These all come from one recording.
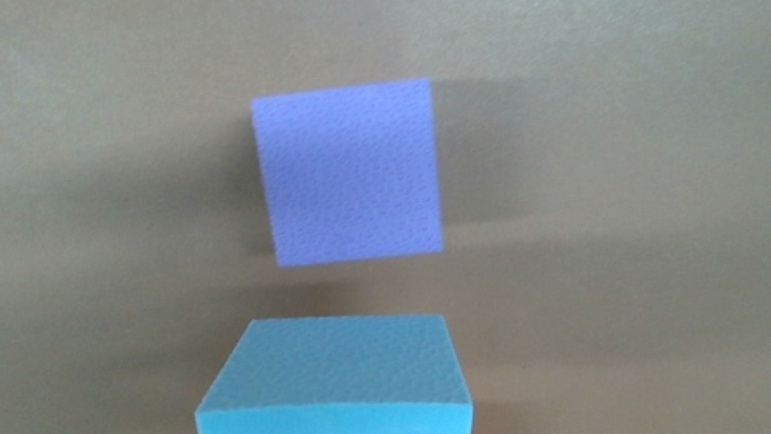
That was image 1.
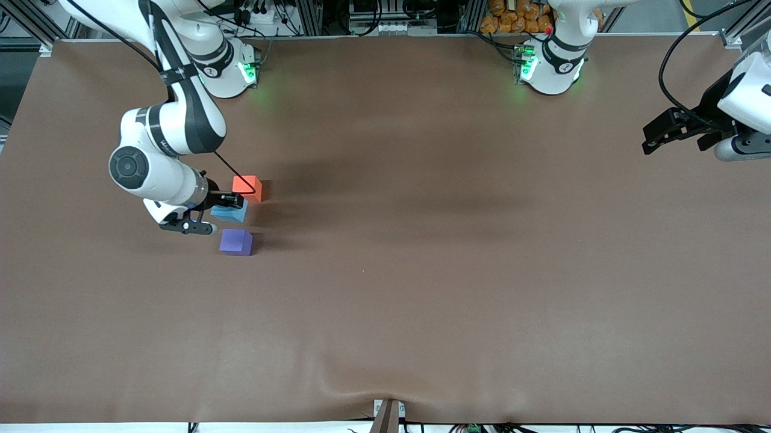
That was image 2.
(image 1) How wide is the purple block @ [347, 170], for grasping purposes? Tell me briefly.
It's about 0.059m across.

